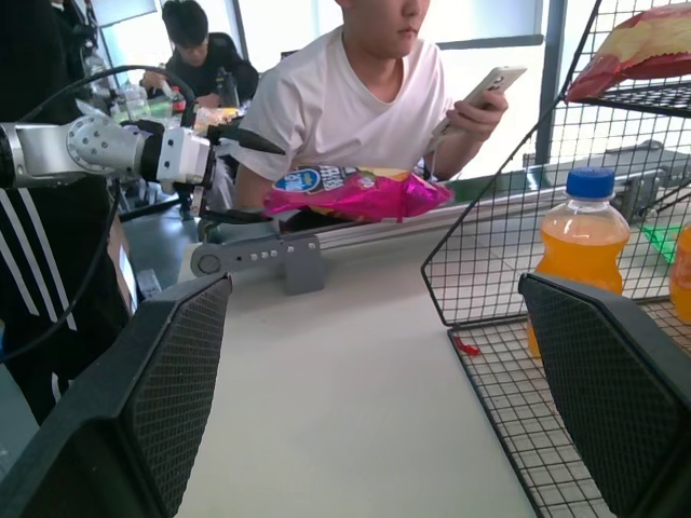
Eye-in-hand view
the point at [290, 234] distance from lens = 483 millimeters
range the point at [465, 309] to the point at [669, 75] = 268 millimeters
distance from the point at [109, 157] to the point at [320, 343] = 278 millimeters
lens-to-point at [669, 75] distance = 214 millimeters
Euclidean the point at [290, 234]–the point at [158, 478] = 426 millimeters
